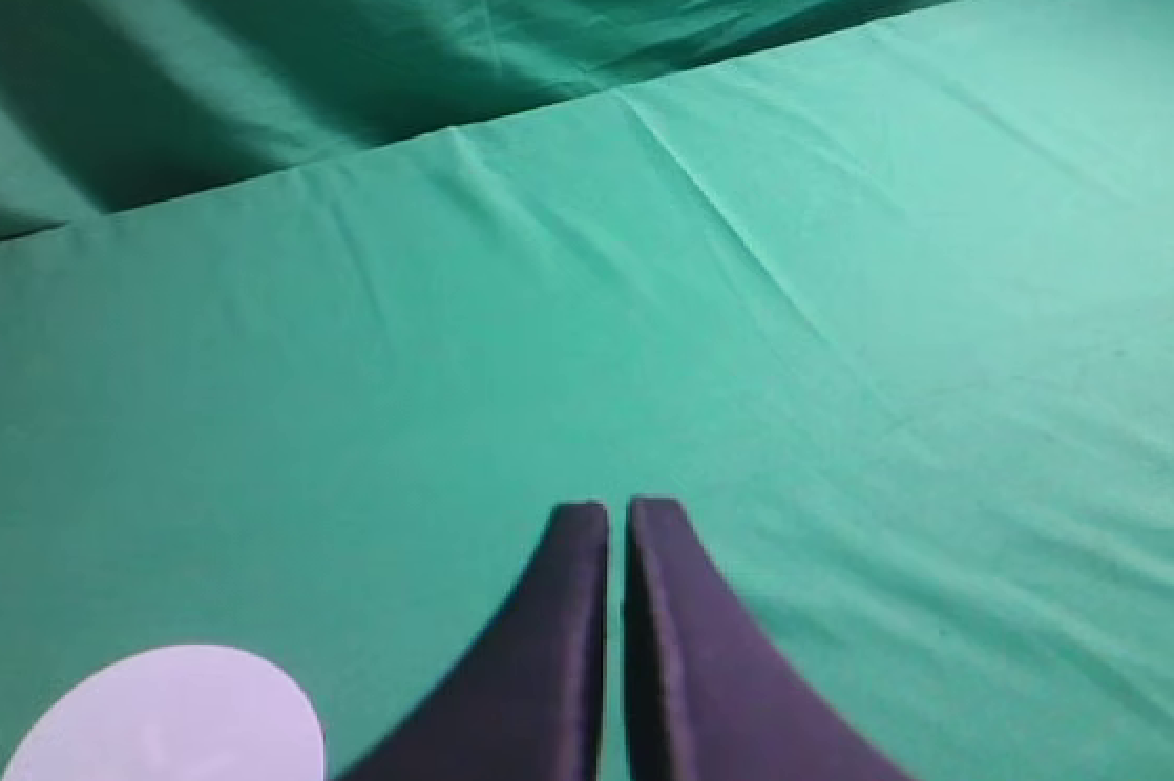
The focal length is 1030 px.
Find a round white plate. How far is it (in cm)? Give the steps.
Pixel: (185, 746)
Opposite edges: (19, 745), (322, 745)
Apparent size = 322 - 19 = 303 px
Physical size ~ 11.4 cm
Distance from the camera = focal length * physical size / apparent size = 1030 * 11.4 / 303 = 38.8 cm
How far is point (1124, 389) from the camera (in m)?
0.539
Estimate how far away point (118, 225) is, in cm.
67.5
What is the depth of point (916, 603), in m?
0.450
